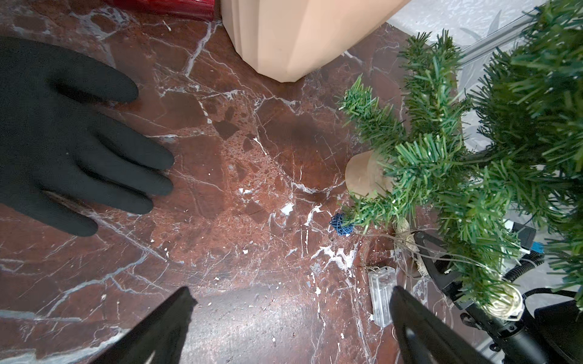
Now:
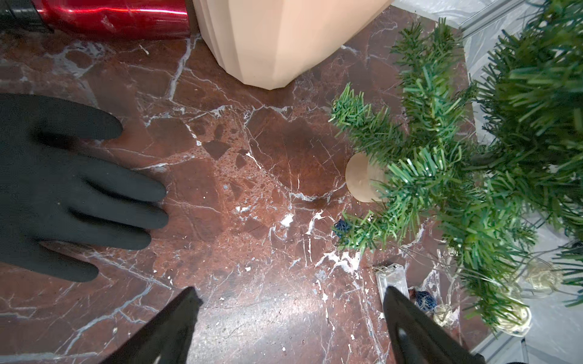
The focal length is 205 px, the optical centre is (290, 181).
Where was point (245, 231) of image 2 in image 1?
[246, 214]
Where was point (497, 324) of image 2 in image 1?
[491, 306]
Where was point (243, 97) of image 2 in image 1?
[255, 85]
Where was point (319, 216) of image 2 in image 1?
[318, 209]
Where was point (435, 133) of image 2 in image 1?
[439, 123]
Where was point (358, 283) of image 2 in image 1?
[351, 281]
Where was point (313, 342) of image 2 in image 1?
[303, 336]
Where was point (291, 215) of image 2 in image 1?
[291, 204]
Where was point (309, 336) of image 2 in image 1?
[299, 329]
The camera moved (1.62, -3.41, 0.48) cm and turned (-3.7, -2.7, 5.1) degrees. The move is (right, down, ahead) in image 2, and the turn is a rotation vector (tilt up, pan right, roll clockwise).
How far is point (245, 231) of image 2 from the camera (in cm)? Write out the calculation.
In image 1: (246, 214)
Lens distortion: small
With the camera's turn undone = (246, 214) rotated by (3.7, 2.7, -5.1) degrees = (259, 204)
Shift in y = 204 − 231 = -27 px
Pixels from centre = 204 − 181 = 23 px
Depth = (focal length × move down − pixels from centre × move ahead) / shift = (205 × (-3.41) − 23 × 0.48) / (-27) = (-699.05 − 11.04) / (-27) = -710.09 / (-27) = 26.3 cm
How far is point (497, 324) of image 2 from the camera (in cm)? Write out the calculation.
In image 1: (491, 306)
Lens distortion: small, but non-square pixels can throw off triangulation
Depth ≈ 15.5 cm
